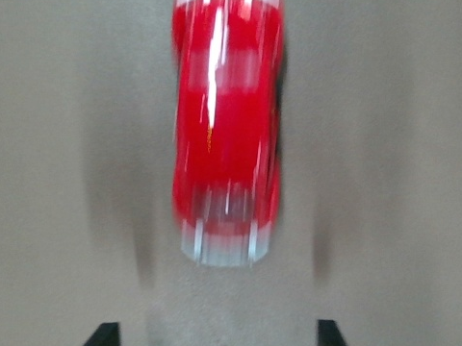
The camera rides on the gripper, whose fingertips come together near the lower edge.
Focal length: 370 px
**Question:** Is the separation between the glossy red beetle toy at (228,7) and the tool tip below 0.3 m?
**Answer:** Yes.

